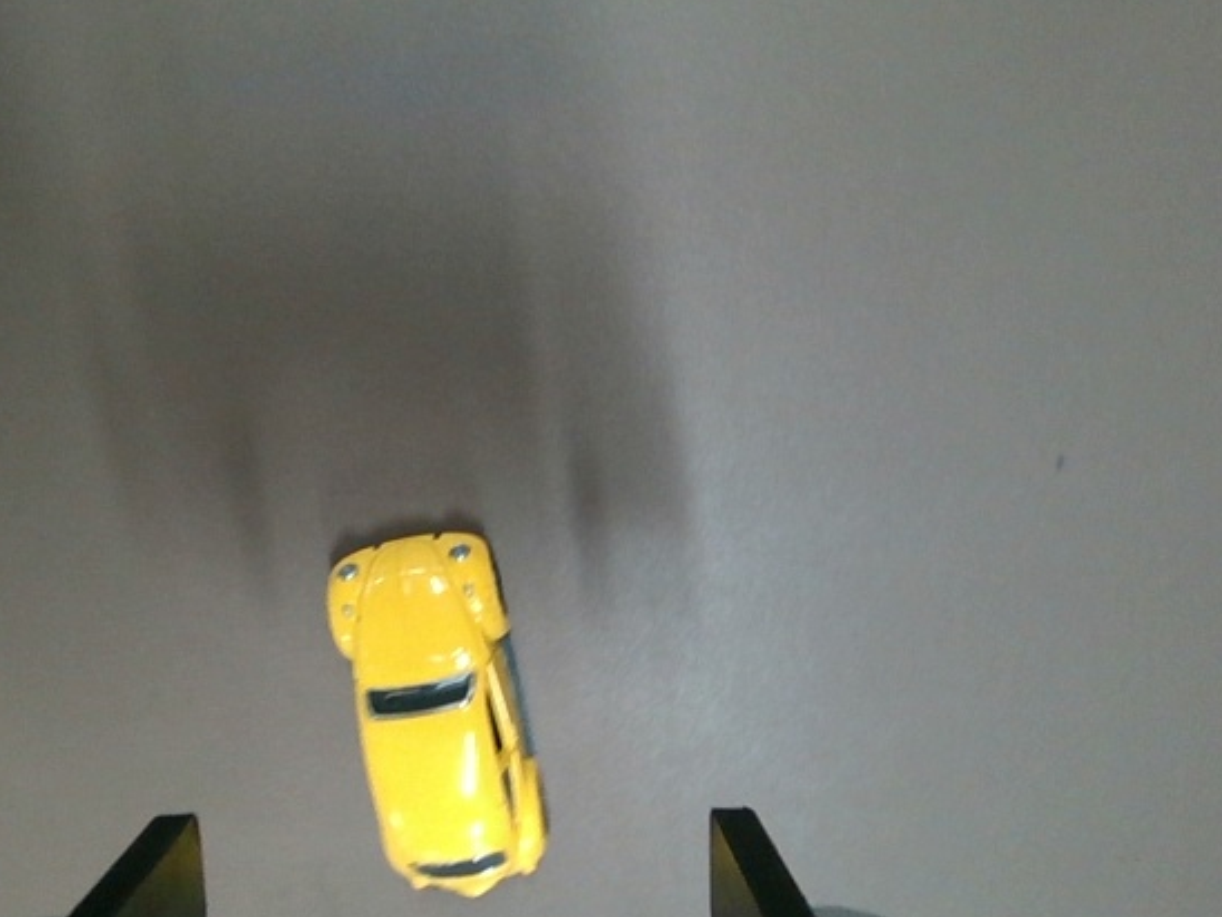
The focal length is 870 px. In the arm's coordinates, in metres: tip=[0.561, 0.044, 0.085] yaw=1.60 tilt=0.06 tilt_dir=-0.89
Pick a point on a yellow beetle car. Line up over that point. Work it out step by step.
Yellow beetle car: at (433, 715)
Going straight down, the gripper lands at: (480, 719)
Error right in the picture ≈ -0.011 m
Error up in the picture ≈ 0.001 m
Picture right, in the arm's axes = (cos(yaw), sin(yaw)) = (cos(1.60), sin(1.60)) = (-0.029, 1.000)
Picture up, in the arm's axes = (-sin(yaw), cos(yaw)) = (-1.000, -0.029)
Move = error right * picture right + error up * picture up = -0.011 * (-0.029, 1.000) + 0.001 * (-1.000, -0.029) = (-0.001, -0.011) m
Goal = tip + move = (0.561, 0.044) + (-0.001, -0.011) = (0.560, 0.033) m
Distance to move = sqrt((-0.001)^2 + (-0.011)^2) = 0.011 m
Lined up before moving (within 0.02 m)? 0.011 < 0.02, so yes
